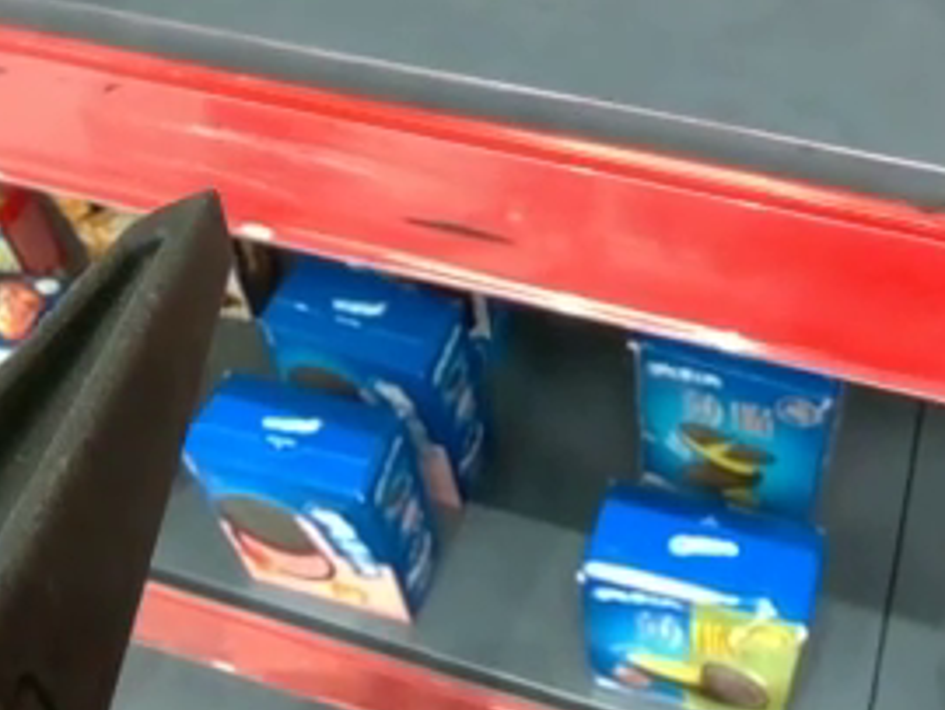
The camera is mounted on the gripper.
camera depth of the blue cookie pack at pixel (705,571) (centimetres):
50
the blue cookie pack at pixel (705,571) breadth (centimetres):
10
